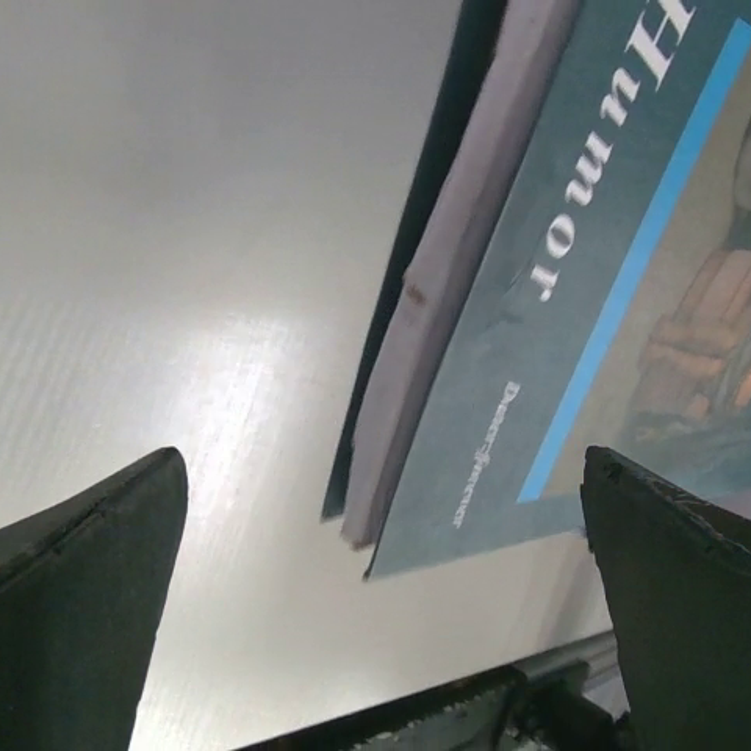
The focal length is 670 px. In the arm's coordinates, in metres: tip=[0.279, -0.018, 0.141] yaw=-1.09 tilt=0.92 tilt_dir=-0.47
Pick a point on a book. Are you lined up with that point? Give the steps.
Book: pixel (743, 152)
Where the gripper would land if it went straight down: (105, 327)
Gap right in the image ≈ 0.133 m
Gap up in the image ≈ 0.058 m
Image right, in the arm's axes = (cos(yaw), sin(yaw)) = (cos(-1.09), sin(-1.09)) = (0.462, -0.887)
Image up, in the arm's axes = (-sin(yaw), cos(yaw)) = (0.887, 0.462)
Move = gap right * image right + gap up * image up = 0.133 * (0.462, -0.887) + 0.058 * (0.887, 0.462) = (0.113, -0.091) m
Goal = tip + move = (0.279, -0.018) + (0.113, -0.091) = (0.392, -0.109) m
Length of the move = sqrt(0.113^2 + (-0.091)^2) = 0.145 m
Lined up (within 0.02 m)? 0.145 >= 0.02, so no
